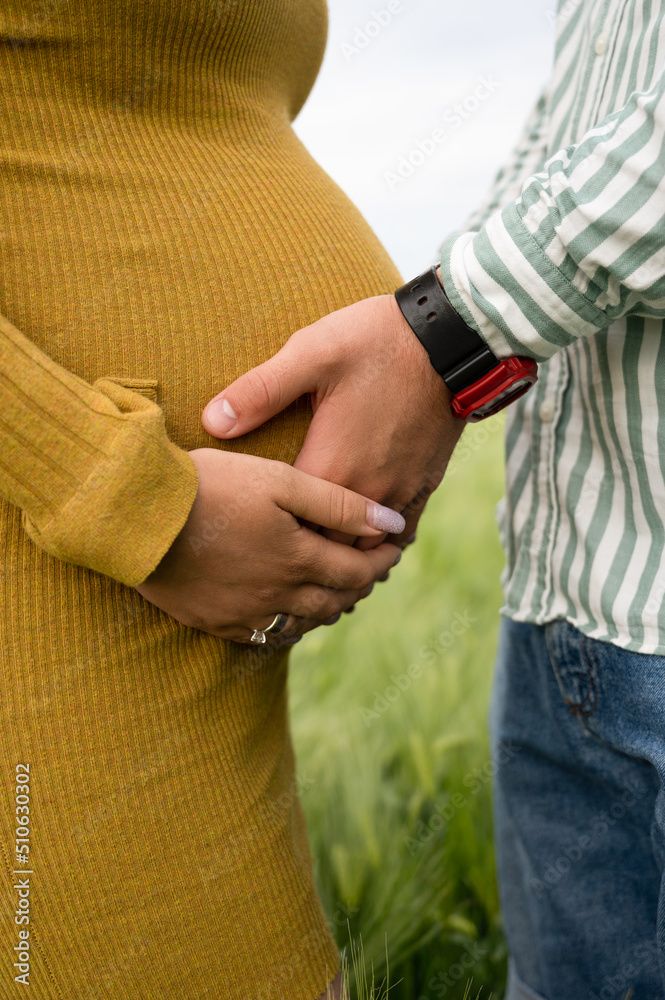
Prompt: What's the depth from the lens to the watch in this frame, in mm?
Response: approx. 570 mm

